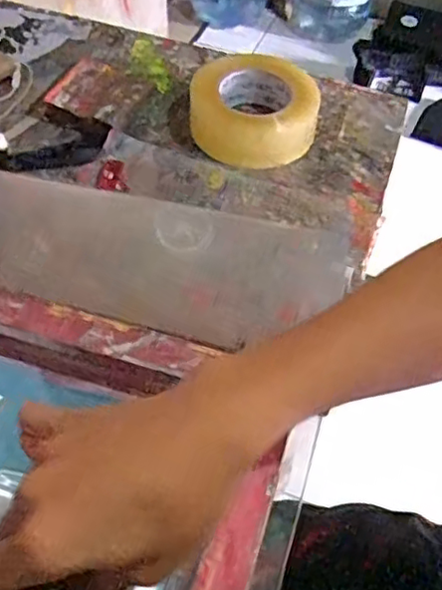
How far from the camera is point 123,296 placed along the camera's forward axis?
0.543 metres

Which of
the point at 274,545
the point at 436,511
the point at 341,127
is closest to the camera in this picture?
the point at 274,545

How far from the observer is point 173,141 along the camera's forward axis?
2.204ft

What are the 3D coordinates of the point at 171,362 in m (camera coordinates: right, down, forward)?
(-0.034, 0.046, 0.451)

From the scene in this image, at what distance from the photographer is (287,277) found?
553 millimetres

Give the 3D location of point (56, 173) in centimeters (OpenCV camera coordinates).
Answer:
(-16.0, -11.9, 62.8)

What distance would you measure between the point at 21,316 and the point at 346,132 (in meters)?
0.399

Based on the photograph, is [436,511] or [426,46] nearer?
[436,511]

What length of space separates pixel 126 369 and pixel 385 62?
1528 millimetres

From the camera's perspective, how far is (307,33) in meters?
1.889

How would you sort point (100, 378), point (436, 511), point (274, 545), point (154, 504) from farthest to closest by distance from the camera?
point (436, 511) > point (274, 545) > point (100, 378) > point (154, 504)

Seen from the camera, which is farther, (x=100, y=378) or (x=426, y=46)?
(x=426, y=46)

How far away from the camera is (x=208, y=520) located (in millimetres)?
278

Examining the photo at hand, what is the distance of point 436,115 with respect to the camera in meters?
1.652

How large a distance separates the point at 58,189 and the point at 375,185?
31.1cm

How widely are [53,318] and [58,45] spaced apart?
1.417 ft

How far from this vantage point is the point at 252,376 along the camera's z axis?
0.965 feet

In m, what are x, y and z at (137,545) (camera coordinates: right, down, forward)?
(-0.033, 0.102, 0.270)

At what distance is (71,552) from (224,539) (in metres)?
0.137

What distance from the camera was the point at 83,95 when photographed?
659 millimetres

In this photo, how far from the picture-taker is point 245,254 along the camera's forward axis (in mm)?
551

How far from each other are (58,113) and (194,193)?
0.557ft

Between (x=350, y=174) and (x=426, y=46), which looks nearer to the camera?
(x=350, y=174)
